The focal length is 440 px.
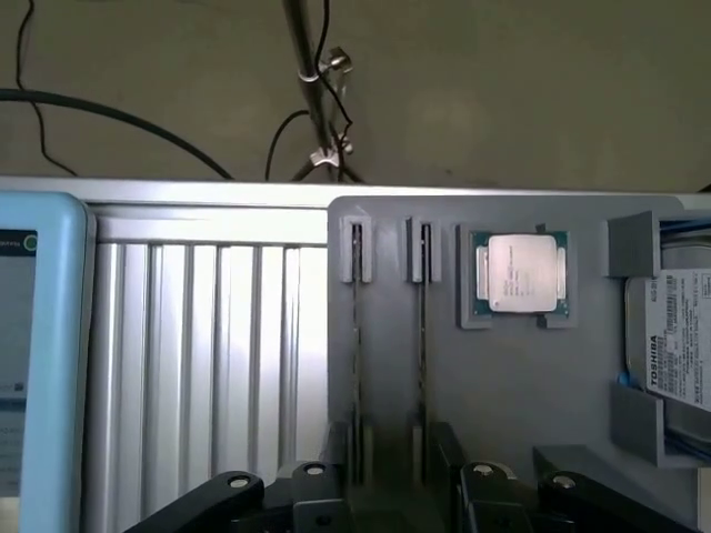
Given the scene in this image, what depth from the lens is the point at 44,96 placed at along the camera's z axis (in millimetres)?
316

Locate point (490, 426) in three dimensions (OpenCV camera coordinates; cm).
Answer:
(7.7, 8.8, 24.7)

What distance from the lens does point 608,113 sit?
1122 millimetres

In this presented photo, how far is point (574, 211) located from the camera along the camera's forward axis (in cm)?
25.0

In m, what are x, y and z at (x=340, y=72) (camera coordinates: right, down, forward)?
(-0.015, -0.206, 0.449)

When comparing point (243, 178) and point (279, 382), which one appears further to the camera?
point (243, 178)

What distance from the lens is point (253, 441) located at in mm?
257

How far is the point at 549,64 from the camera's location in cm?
112.7

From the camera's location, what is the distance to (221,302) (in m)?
0.260

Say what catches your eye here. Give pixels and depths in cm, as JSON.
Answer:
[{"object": "processor chip", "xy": [518, 278], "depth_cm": 23.5}, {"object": "Toshiba hard drive", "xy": [678, 344], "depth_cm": 20.3}, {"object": "grey holder tray", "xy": [522, 389], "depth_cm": 24.7}]

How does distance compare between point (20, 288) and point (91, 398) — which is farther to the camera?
point (91, 398)

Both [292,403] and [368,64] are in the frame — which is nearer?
[292,403]

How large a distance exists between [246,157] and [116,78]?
0.394m

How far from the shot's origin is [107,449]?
0.254 meters

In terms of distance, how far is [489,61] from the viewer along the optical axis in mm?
1125

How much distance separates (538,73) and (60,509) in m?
1.271

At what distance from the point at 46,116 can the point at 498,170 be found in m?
1.157

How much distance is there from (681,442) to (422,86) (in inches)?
42.17
